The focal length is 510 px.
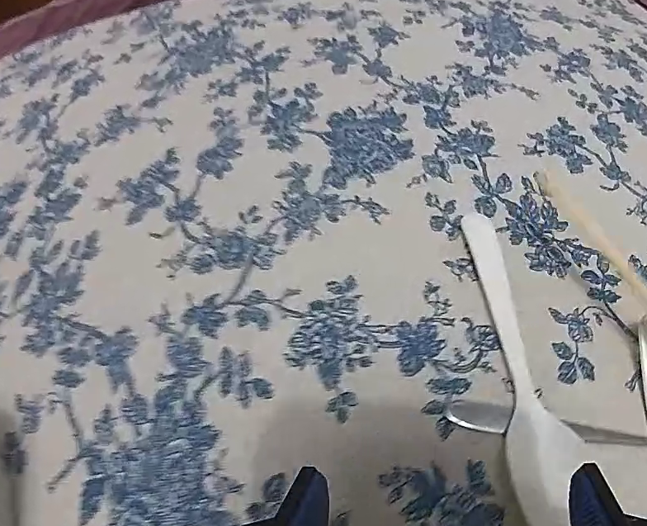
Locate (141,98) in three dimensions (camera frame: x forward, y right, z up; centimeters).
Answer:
(31.9, -12.8, 11.3)

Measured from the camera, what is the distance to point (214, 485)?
0.518 ft

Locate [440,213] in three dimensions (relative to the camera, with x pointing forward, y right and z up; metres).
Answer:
(0.230, 0.053, 0.023)

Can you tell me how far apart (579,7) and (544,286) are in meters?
0.386

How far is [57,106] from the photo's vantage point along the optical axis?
33.3 cm

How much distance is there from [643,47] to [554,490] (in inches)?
16.38

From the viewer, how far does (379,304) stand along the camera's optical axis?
7.84 inches

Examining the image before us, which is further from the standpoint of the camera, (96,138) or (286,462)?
(96,138)

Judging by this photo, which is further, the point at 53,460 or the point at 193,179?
the point at 193,179

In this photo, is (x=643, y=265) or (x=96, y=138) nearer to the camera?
(x=643, y=265)

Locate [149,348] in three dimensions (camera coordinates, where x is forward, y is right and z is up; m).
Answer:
(0.194, -0.071, -0.031)

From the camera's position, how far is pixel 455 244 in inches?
8.55

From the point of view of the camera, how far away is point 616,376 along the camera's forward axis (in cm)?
17.0

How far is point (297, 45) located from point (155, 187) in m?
0.163

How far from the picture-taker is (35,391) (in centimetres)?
18.6

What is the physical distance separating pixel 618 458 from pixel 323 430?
10.7 centimetres

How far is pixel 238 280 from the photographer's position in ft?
0.697

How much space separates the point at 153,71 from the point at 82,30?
17.8cm

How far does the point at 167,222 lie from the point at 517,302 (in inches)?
6.47

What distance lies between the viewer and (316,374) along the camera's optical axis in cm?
18.2

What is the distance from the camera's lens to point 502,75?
1.032 ft

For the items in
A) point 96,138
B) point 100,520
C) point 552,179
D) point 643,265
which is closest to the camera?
point 100,520

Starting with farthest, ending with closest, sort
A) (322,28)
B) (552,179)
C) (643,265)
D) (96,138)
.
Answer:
(322,28), (96,138), (552,179), (643,265)
